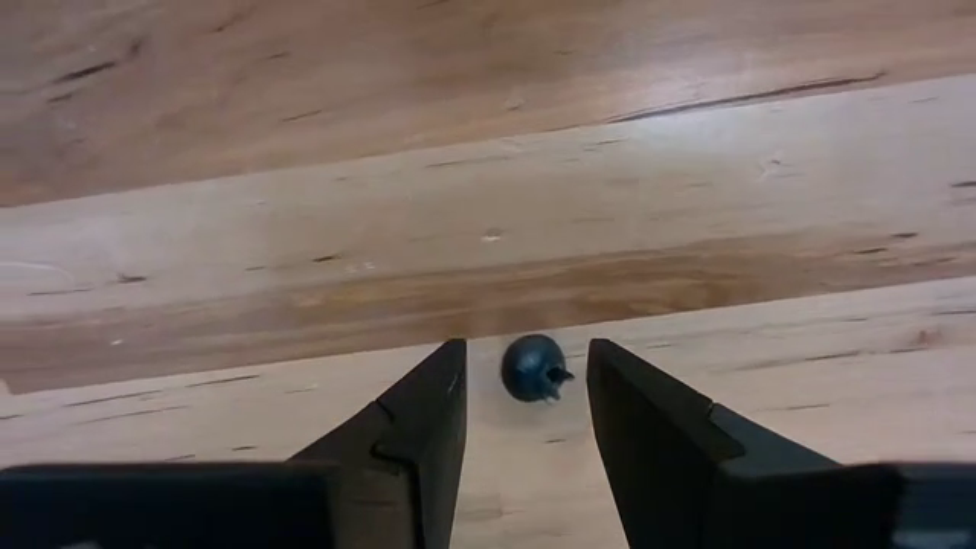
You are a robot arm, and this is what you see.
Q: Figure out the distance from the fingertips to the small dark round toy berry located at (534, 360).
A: 0.5 centimetres.
